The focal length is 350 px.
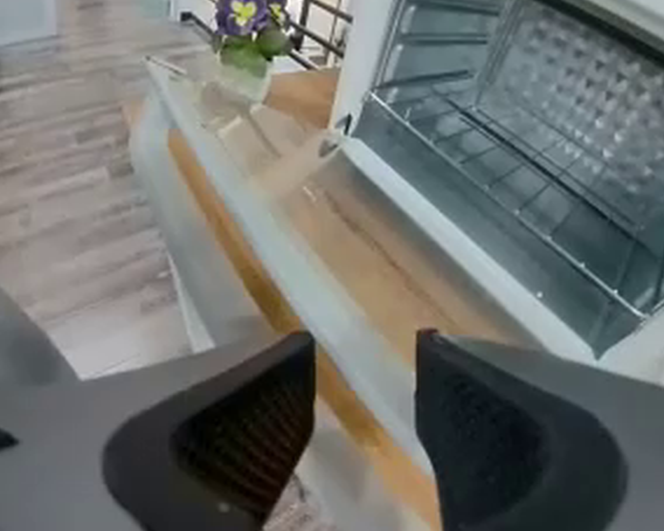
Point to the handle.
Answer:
(223, 183)

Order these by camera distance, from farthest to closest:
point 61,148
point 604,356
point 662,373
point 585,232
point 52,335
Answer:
point 61,148 > point 52,335 > point 585,232 > point 604,356 > point 662,373

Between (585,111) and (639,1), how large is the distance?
0.933ft

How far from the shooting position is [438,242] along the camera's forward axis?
310 millimetres

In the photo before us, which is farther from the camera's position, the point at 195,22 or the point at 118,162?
the point at 195,22

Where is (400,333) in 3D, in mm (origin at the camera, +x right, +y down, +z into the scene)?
(52, 53, 275)

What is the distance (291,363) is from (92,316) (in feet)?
3.579

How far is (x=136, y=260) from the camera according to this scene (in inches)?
42.96

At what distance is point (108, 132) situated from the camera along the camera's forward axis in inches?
54.14

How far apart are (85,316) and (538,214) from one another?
3.695 ft

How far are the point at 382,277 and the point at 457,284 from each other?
0.225ft

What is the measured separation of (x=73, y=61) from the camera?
164.0cm

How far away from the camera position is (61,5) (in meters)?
2.046

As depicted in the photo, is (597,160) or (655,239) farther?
(597,160)

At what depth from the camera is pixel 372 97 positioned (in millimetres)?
313

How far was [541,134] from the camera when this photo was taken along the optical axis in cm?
39.8

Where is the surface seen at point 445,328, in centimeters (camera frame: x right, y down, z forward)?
(8.9, 5.3, 28.2)

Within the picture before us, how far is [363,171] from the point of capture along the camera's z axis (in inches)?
13.53
